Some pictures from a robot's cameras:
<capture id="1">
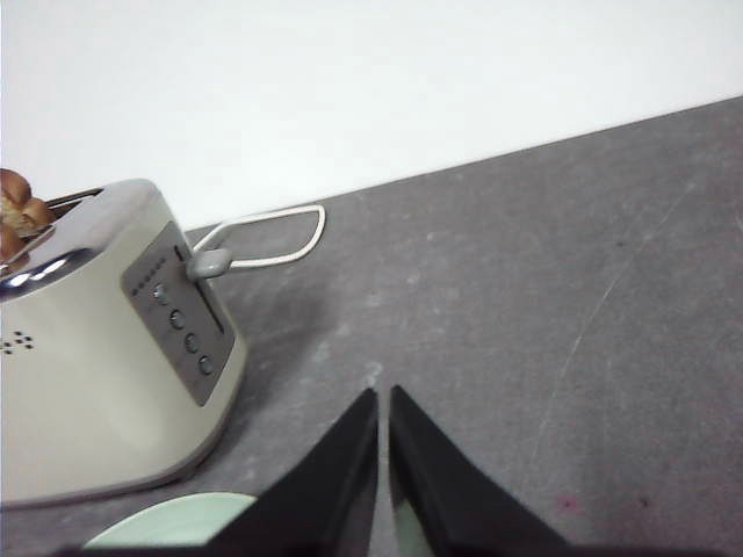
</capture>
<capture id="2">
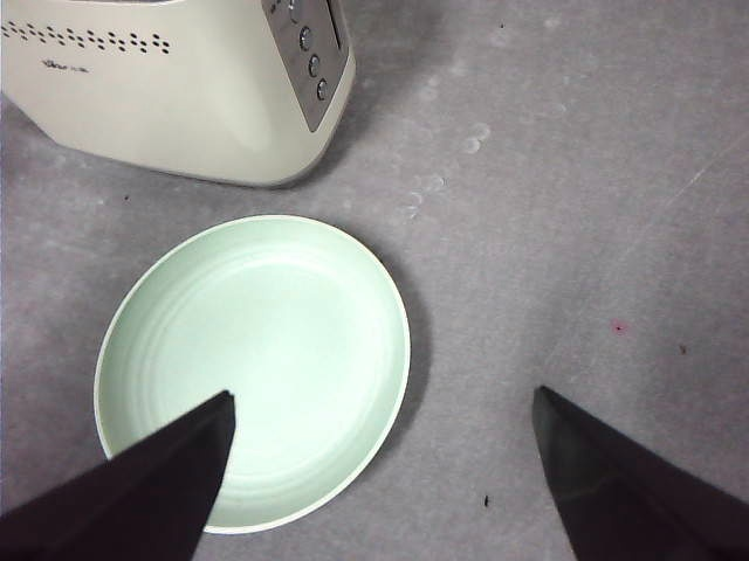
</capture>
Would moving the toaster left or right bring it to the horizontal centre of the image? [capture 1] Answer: right
